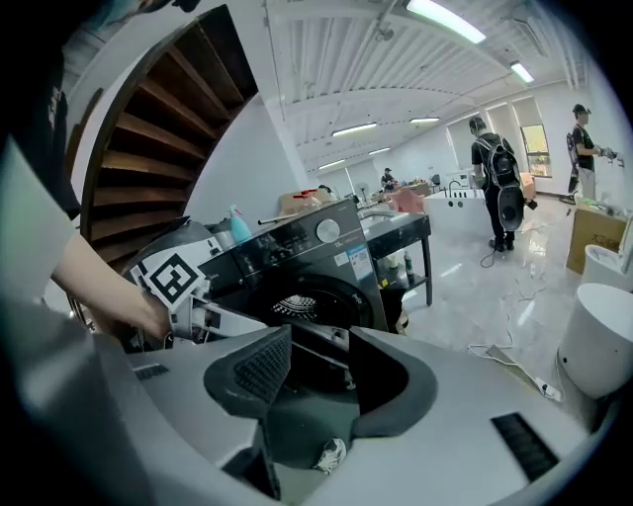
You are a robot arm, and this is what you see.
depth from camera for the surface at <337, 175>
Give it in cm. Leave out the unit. 562
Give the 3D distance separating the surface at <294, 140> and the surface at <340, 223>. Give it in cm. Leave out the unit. 400
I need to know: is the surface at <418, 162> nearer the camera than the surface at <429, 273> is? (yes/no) no
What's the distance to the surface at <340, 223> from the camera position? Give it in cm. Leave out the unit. 42
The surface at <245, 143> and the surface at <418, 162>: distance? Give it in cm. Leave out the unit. 646
